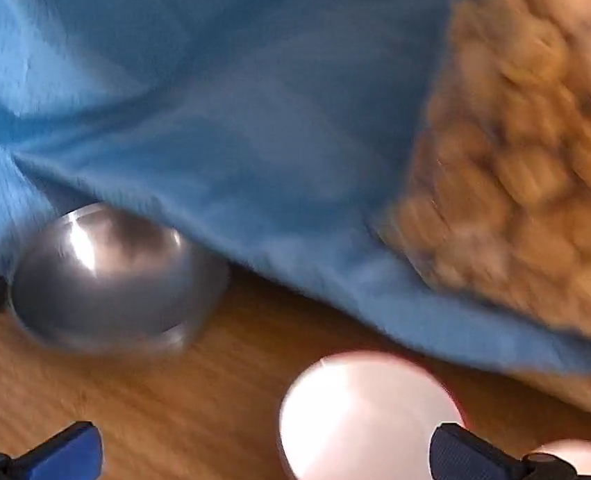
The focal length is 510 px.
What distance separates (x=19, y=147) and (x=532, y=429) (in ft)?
1.235

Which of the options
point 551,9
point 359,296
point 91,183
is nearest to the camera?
point 551,9

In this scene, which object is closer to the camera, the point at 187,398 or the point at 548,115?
the point at 548,115

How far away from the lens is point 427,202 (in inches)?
8.53

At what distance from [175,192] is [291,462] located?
160 mm

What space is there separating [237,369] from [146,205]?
0.106 metres

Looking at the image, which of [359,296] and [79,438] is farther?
[359,296]

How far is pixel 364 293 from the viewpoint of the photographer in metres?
0.233

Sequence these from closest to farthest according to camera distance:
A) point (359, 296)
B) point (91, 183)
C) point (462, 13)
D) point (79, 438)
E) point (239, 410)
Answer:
point (79, 438) → point (462, 13) → point (359, 296) → point (239, 410) → point (91, 183)

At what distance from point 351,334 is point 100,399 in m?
0.150

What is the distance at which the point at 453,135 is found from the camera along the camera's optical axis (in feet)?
0.652

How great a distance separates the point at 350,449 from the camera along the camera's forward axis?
217 mm

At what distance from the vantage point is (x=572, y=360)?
0.664 ft

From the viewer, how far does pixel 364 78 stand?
0.276 meters

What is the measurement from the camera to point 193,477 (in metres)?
0.224

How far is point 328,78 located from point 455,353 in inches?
6.47

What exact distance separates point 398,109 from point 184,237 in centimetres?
13.7

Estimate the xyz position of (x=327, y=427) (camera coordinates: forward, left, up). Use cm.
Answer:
(22.2, -1.5, -8.4)

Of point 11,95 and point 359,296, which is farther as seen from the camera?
point 11,95

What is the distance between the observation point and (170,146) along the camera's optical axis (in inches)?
12.11

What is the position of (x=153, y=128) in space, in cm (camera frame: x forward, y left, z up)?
(31.6, 8.9, 7.3)

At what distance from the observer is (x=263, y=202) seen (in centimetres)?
27.7

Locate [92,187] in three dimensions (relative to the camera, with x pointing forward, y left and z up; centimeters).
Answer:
(30.1, 12.5, 3.5)
